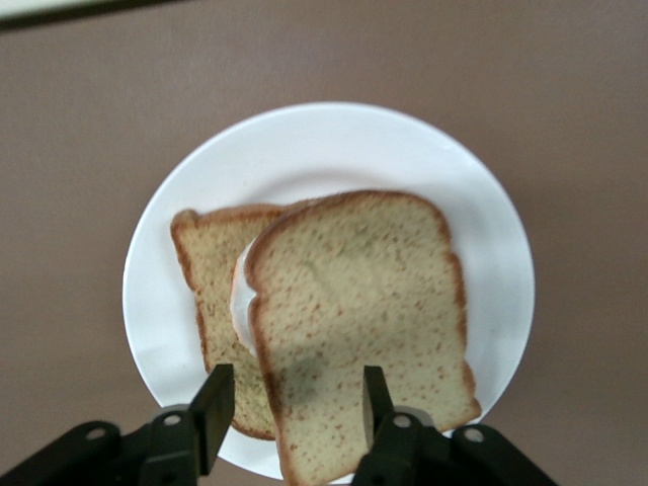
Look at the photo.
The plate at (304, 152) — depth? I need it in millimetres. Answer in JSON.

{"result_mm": 204}

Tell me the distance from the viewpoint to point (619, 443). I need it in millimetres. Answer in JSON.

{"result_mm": 285}

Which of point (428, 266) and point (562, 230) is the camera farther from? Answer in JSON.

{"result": "point (562, 230)"}

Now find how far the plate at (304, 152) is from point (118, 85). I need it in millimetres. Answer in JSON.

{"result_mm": 112}

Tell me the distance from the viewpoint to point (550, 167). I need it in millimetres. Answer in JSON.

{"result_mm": 235}

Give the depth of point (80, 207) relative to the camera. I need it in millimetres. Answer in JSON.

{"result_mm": 232}

